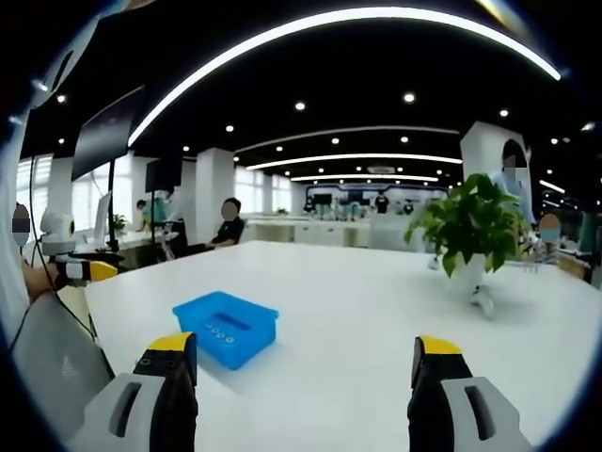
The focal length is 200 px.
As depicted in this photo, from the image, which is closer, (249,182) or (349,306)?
(349,306)

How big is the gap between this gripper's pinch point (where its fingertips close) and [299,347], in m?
0.207

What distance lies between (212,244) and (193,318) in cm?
202.0

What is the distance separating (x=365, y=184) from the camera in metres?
4.810

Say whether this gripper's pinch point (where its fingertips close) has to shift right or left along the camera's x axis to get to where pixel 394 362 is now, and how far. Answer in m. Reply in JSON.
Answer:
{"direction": "right", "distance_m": 0.136}

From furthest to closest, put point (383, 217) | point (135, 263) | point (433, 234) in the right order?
point (135, 263), point (383, 217), point (433, 234)

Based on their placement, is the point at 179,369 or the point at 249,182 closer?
the point at 179,369

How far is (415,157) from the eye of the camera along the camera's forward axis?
393.3cm

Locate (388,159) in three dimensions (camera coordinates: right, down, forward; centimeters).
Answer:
(217.6, -212.8, 448.5)

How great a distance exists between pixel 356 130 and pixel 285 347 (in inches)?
158.11

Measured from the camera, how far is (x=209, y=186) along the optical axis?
3787 mm

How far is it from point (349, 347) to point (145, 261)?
2892mm

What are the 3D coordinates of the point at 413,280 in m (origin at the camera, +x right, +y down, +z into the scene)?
(0.370, 0.129, 0.589)

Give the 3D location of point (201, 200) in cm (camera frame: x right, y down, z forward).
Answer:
(-226.4, -92.5, 391.1)

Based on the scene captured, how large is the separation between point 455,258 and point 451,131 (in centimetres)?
395.2

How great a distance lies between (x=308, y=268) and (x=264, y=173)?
5209 mm

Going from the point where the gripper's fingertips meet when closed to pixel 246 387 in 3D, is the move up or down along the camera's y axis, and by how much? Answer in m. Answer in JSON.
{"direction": "down", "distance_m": 0.129}

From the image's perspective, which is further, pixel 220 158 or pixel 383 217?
pixel 220 158

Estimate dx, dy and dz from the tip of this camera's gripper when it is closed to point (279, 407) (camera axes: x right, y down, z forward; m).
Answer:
(-0.033, 0.134, 0.048)

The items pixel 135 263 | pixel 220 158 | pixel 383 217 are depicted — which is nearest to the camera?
pixel 383 217

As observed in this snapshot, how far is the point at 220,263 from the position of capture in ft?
2.645

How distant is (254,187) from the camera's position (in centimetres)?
534.9

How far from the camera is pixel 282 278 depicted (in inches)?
25.49

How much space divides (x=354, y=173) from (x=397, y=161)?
122.1 cm

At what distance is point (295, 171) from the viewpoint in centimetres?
523.9

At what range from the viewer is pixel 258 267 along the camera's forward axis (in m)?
0.760

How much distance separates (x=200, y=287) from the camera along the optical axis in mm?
528
